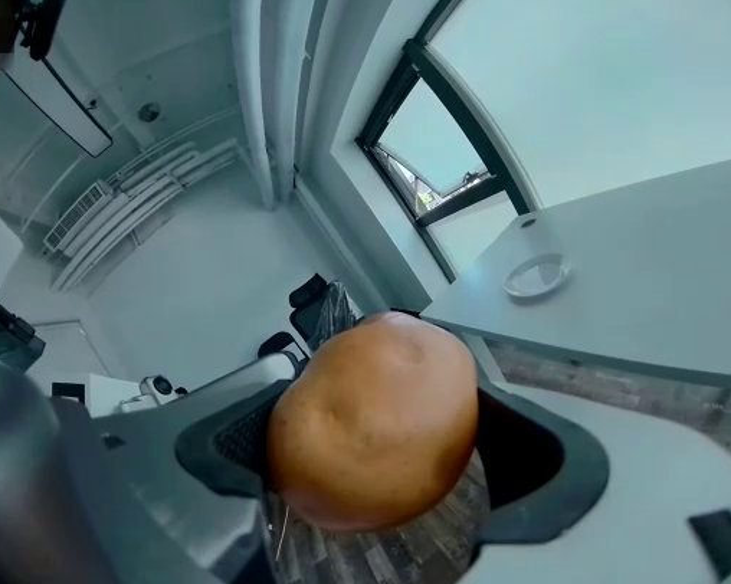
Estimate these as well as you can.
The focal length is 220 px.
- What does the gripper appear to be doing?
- It appears to be holding a round brown item, perhaps to move it somewhere.
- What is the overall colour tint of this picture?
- A cool, bluish-green tint
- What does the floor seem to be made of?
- It looks like grey-brown wood or wood-effect planks.
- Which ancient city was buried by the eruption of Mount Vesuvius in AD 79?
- The Roman city of Pompeii was buried by that eruption.
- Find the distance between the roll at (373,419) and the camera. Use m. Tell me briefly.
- Depth: 0.063 m.
